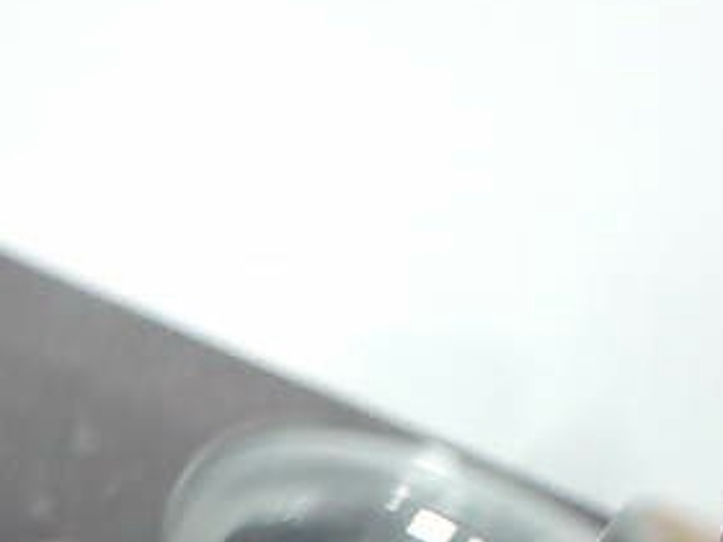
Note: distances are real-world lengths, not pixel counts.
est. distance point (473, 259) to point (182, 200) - 8.3 inches
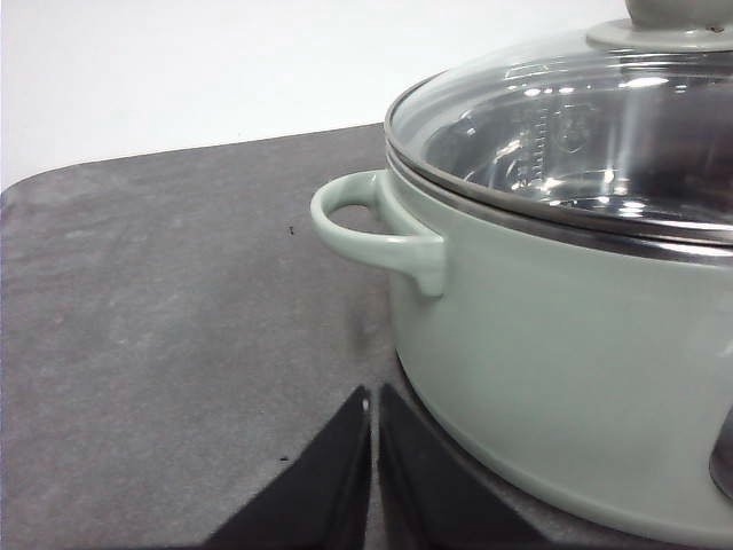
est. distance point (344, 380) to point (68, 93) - 22.9 inches
